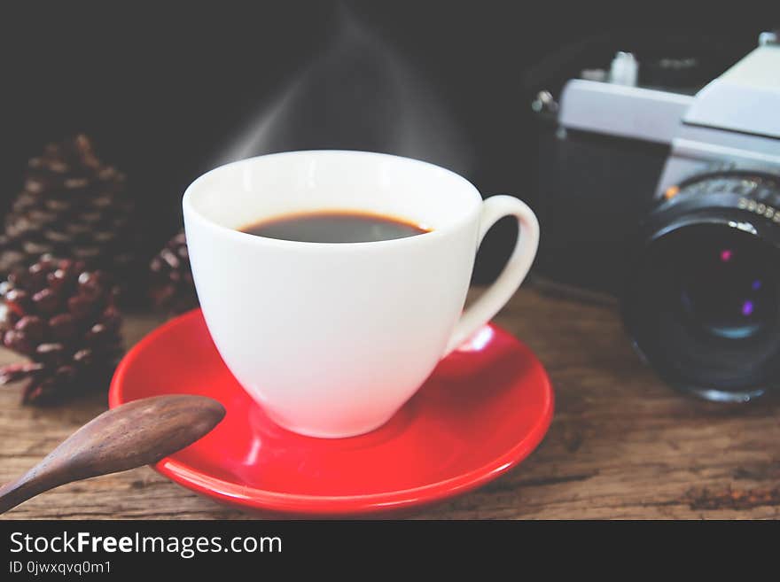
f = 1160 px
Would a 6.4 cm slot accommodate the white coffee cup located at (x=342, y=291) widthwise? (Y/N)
N.

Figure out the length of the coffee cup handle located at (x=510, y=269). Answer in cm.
6 cm.

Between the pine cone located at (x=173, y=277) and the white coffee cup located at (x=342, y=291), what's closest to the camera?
The white coffee cup.

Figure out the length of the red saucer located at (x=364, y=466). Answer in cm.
14 cm.

